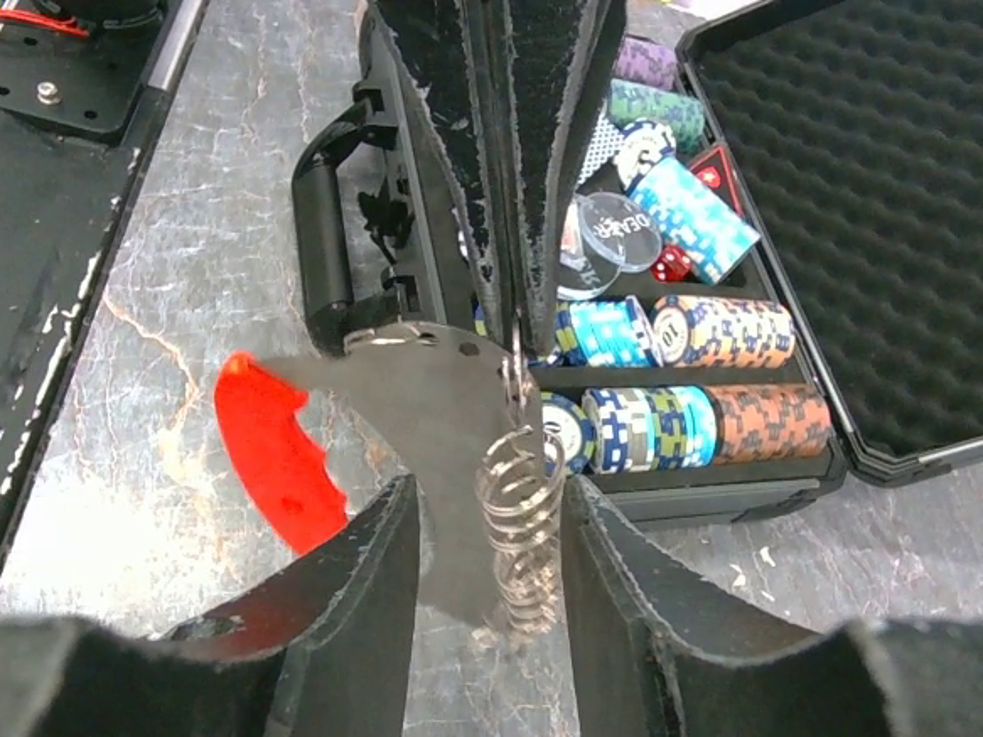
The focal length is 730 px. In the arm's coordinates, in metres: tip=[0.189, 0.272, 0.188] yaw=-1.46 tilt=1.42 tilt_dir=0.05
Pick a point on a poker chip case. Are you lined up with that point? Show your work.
Poker chip case: at (975, 186)
Spot straight below the gripper: (339, 656)
Gap right in the image: about 0.317 m
Gap up in the image: about 0.261 m
Image right, in the arm's axes = (cos(yaw), sin(yaw)) = (cos(-1.46), sin(-1.46)) = (0.111, -0.994)
Image up, in the arm's axes = (-sin(yaw), cos(yaw)) = (0.994, 0.111)
Move = gap right * image right + gap up * image up = 0.317 * (0.111, -0.994) + 0.261 * (0.994, 0.111) = (0.295, -0.286) m
Target = tip + move = (0.189, 0.272) + (0.295, -0.286) = (0.484, -0.014) m
Length of the move = sqrt(0.295^2 + (-0.286)^2) = 0.411 m
Lined up (within 0.02 m)? 0.411 >= 0.02, so no
